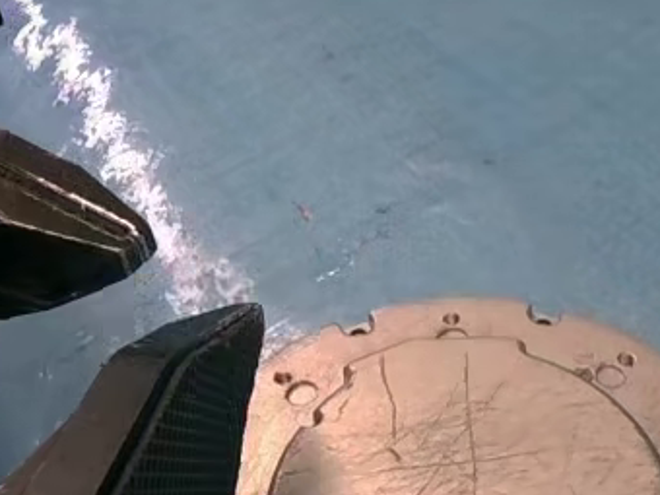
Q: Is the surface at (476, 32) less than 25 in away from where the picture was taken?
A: yes
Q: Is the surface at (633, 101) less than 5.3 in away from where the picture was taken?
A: no
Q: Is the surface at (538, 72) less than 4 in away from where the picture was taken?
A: no
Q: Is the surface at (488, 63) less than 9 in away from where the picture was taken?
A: no
